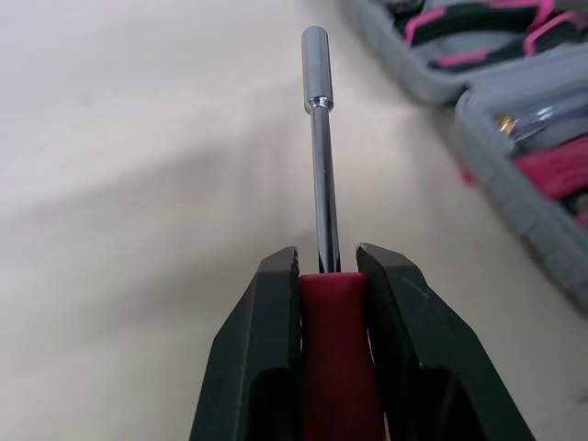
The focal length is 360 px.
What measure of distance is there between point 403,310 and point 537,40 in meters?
0.189

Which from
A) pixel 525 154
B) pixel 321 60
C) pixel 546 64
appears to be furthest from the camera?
pixel 546 64

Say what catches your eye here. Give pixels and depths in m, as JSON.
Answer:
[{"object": "driver", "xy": [316, 138], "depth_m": 0.114}]

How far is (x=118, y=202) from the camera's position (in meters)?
0.147

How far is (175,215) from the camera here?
14.4 cm

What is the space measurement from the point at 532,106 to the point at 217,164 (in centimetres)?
14.5

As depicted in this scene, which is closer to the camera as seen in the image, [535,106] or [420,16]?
[535,106]

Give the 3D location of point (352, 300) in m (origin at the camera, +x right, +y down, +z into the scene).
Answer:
(0.013, 0.018, 0.083)

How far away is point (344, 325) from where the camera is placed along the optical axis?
80 millimetres

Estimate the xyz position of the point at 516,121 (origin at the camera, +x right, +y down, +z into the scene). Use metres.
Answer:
(0.098, -0.044, 0.158)

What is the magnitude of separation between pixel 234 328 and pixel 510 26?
22.3 centimetres

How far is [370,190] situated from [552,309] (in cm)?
7.8

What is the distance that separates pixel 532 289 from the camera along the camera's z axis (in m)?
0.130

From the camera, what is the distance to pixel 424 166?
15.8 centimetres

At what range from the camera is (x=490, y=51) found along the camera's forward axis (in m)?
0.179

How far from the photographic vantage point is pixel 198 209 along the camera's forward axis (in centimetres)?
14.6

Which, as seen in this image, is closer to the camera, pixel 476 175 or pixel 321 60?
pixel 321 60

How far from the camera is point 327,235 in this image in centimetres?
10.0
